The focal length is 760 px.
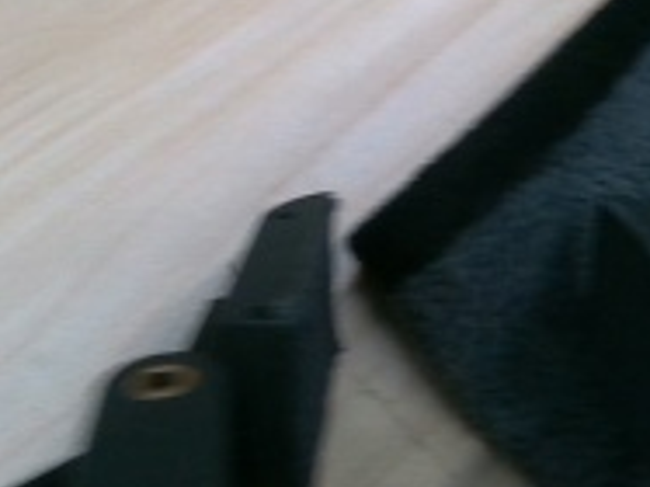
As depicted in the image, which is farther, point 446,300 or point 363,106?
point 363,106

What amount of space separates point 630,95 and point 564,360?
46 mm

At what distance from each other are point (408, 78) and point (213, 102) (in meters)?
0.03

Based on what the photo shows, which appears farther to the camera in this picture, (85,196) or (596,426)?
(85,196)

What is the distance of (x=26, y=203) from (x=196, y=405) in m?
0.07

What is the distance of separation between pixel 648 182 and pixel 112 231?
0.264ft

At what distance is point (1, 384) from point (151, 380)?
0.168 feet

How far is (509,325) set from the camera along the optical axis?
92 millimetres

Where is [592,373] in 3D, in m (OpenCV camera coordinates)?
(0.032, 0.016, 0.089)

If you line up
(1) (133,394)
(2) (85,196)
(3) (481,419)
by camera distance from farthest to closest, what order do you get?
(2) (85,196) > (3) (481,419) > (1) (133,394)

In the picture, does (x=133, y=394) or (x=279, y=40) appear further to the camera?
(x=279, y=40)

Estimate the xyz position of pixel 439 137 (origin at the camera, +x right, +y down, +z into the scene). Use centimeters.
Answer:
(2.0, -1.8, 12.7)

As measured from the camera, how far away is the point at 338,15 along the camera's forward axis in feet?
0.46

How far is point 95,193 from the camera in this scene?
4.90 inches

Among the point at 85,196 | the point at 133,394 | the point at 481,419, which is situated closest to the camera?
the point at 133,394

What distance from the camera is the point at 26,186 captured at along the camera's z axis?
12.5cm

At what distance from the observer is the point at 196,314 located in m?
0.12

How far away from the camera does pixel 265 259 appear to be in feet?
0.27

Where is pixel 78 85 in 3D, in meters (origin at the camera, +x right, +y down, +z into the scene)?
(-0.042, -0.028, 0.134)

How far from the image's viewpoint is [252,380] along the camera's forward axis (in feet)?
0.23

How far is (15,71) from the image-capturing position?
0.14 metres

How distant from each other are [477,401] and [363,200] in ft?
0.14

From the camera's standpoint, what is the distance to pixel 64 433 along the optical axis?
10.8 centimetres
